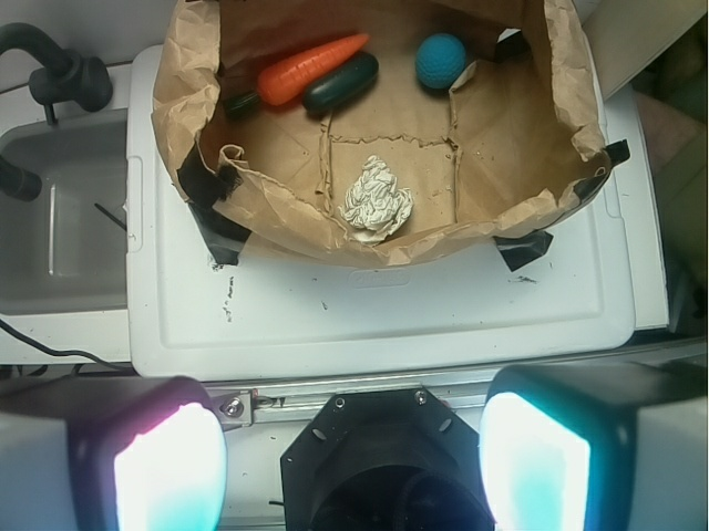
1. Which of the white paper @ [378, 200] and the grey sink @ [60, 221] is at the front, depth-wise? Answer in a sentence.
The white paper @ [378, 200] and the grey sink @ [60, 221] differ in depth, and the closer of them is the white paper.
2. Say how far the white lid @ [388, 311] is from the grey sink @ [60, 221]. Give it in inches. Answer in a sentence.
The vector from the white lid @ [388, 311] to the grey sink @ [60, 221] has a length of 13.6 in.
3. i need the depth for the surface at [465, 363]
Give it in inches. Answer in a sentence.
Looking through the camera, the surface at [465, 363] is about 11.1 in away.
